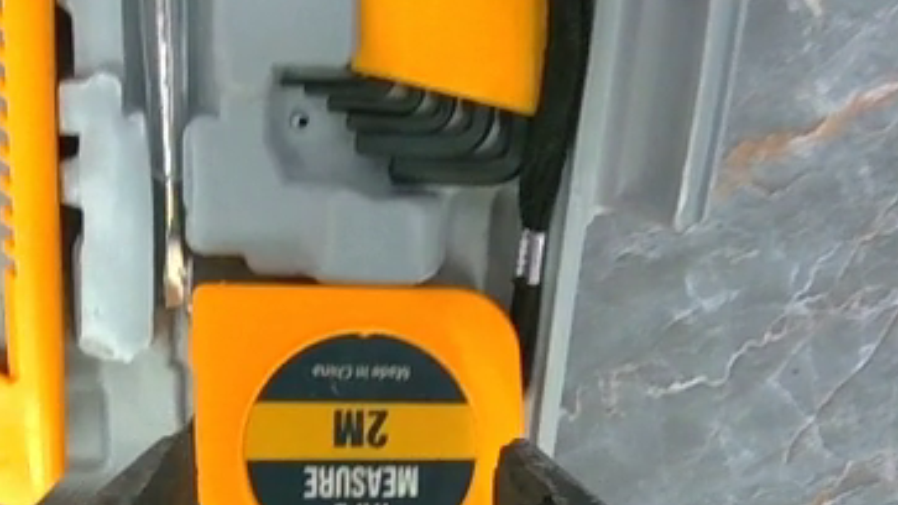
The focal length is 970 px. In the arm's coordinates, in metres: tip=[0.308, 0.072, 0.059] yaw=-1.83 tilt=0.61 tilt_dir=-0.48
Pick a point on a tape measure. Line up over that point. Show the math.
Tape measure: at (357, 407)
Spot straight below the gripper: (328, 422)
Gap right in the picture ~ 0.006 m
Gap up in the picture ~ 0.002 m
Picture right, in the arm's axes = (cos(yaw), sin(yaw)) = (cos(-1.83), sin(-1.83)) = (-0.256, -0.967)
Picture up, in the arm's axes = (-sin(yaw), cos(yaw)) = (0.967, -0.256)
Move = gap right * picture right + gap up * picture up = 0.006 * (-0.256, -0.967) + 0.002 * (0.967, -0.256) = (0.000, -0.006) m
Goal = tip + move = (0.308, 0.072) + (0.000, -0.006) = (0.308, 0.066) m
Length of the move = sqrt(0.000**2 + (-0.006)**2) = 0.006 m
Already lined up (within 0.02 m)? 0.006 < 0.02, so yes
